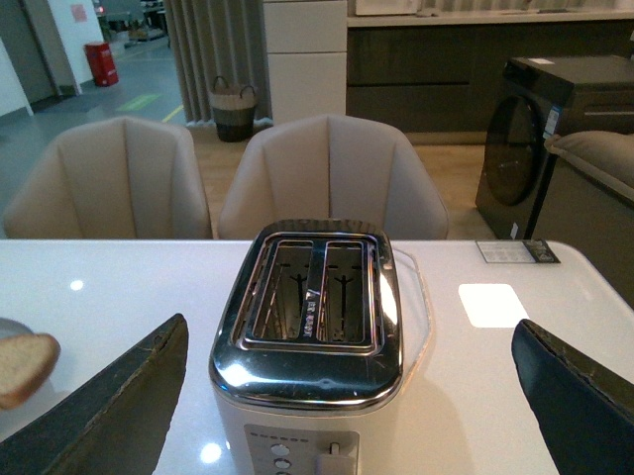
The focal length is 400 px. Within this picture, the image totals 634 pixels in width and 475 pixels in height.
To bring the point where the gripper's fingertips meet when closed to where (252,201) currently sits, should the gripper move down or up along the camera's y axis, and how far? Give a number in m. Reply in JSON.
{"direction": "up", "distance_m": 0.110}

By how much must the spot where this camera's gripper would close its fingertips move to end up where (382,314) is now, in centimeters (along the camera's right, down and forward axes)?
(4.8, 3.9, 23.5)

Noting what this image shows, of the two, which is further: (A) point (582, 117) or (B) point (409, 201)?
(A) point (582, 117)

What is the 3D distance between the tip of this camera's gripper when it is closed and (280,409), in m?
0.200

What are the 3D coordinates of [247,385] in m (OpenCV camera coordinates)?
(-0.050, 0.103, 0.280)

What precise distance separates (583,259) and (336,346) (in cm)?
63.2

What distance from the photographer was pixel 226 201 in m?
0.847

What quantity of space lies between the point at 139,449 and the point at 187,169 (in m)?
0.879

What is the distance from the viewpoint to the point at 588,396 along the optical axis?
75 mm

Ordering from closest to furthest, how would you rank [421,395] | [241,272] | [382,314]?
1. [382,314]
2. [241,272]
3. [421,395]

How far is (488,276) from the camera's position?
0.679 metres

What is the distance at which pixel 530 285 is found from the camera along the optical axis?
0.659 metres

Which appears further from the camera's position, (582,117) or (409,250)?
(582,117)

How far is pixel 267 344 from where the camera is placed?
0.311 m

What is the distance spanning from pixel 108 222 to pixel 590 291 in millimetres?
1047

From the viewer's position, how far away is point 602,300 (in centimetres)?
63.0

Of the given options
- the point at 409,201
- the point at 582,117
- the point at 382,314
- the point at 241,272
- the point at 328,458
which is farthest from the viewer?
the point at 582,117

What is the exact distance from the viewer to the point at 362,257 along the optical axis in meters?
0.407

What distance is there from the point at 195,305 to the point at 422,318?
1.170 feet

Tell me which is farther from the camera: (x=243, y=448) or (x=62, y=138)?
(x=62, y=138)

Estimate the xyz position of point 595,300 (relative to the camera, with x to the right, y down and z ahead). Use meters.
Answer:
(0.450, 0.095, 0.630)

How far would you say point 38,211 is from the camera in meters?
0.900

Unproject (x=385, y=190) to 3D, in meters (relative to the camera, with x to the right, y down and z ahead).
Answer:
(0.159, -0.119, 0.913)

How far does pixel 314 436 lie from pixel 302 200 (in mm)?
685

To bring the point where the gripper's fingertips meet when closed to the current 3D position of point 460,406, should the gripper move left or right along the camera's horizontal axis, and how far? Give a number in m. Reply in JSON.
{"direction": "right", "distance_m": 0.165}

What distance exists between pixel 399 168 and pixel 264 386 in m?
0.701

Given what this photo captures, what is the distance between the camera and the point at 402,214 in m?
0.893
